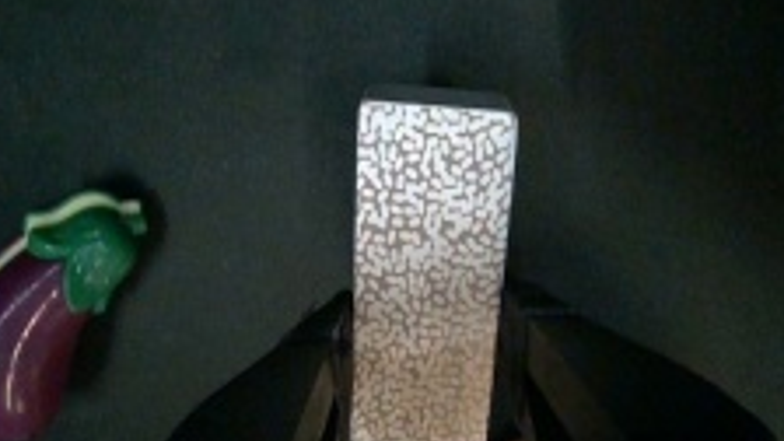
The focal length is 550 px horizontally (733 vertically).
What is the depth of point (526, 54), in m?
0.175
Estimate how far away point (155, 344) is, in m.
0.220
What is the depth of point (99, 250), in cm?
18.8
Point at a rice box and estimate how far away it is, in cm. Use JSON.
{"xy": [435, 271], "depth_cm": 13.3}
